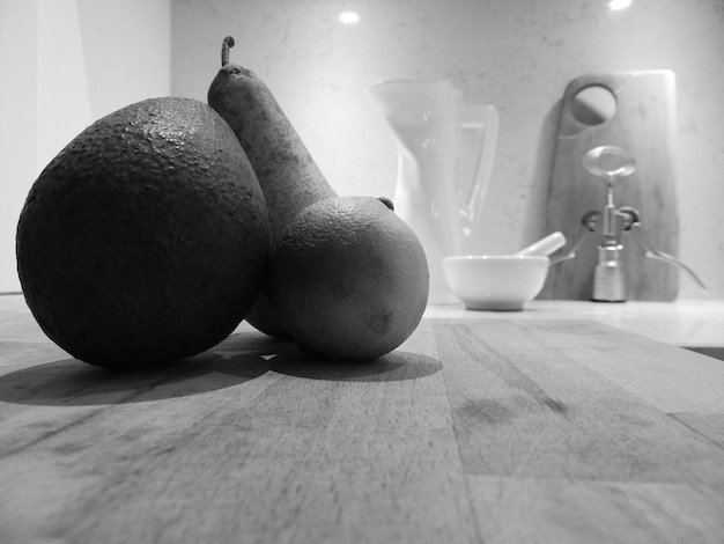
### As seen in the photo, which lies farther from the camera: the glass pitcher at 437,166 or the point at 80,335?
The glass pitcher at 437,166

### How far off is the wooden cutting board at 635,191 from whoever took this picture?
Roughly 86.0 centimetres

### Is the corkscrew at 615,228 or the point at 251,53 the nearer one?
The corkscrew at 615,228

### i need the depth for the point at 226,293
Roughly 41.6 centimetres

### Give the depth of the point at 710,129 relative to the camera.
Roughly 89.2 centimetres

